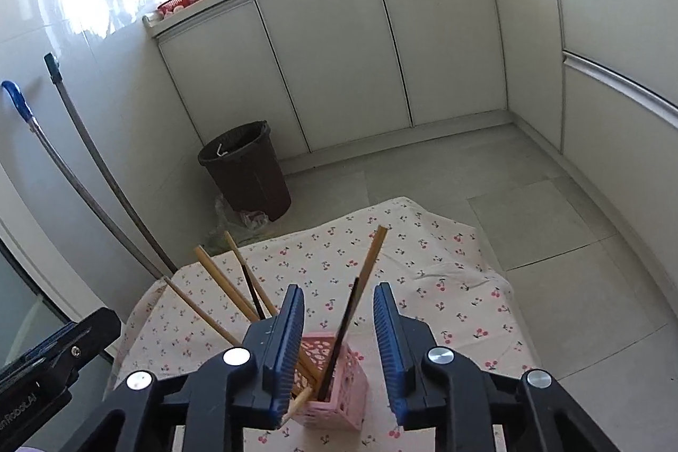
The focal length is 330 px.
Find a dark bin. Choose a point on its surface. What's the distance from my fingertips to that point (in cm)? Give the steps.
Where the fingertips would meet: pixel (342, 305), depth ≈ 12.9 cm
Dark bin: pixel (240, 160), depth ≈ 93.7 cm
Forward = object depth - fingertip depth = 93.7 - 12.9 = 80.8 cm
Right of the fingertips ≈ -29.6 cm
Down from the fingertips ≈ -20.1 cm
Distance = sqrt(forward^2 + right^2 + down^2) = sqrt(80.8^2 + (-29.6)^2 + (-20.1)^2) = 88.4 cm
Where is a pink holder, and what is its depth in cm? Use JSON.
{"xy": [343, 411], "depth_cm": 25.8}
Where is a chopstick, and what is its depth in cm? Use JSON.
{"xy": [270, 306], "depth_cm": 29.6}
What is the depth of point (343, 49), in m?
1.001
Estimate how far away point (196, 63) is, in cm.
100.0
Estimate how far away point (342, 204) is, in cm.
108.8
